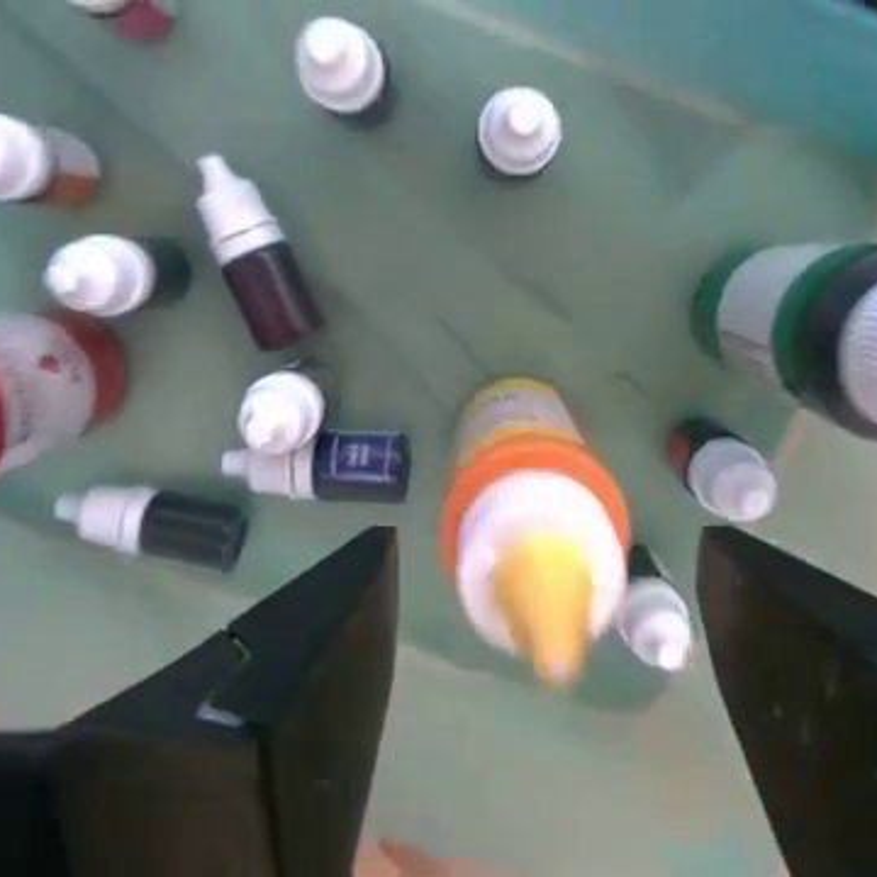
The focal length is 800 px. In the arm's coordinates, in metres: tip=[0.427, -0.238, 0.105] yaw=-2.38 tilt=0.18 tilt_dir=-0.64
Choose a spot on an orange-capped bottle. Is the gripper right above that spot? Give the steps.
Orange-capped bottle: pixel (532, 522)
Where the gripper would land: (566, 553)
Gap right in the picture: about -0.004 m
Gap up in the picture: about 0.003 m
Picture right, in the arm's axes = (cos(yaw), sin(yaw)) = (cos(-2.38), sin(-2.38)) = (-0.724, -0.690)
Picture up, in the arm's axes = (-sin(yaw), cos(yaw)) = (0.690, -0.724)
Move = gap right * picture right + gap up * picture up = -0.004 * (-0.724, -0.690) + 0.003 * (0.690, -0.724) = (0.005, 0.001) m
New position = tip + move = (0.427, -0.238) + (0.005, 0.001) = (0.432, -0.237) m
Length of the move = sqrt(0.005^2 + 0.001^2) = 0.005 m
Lined up (within 0.02 m)? 0.005 < 0.02, so yes
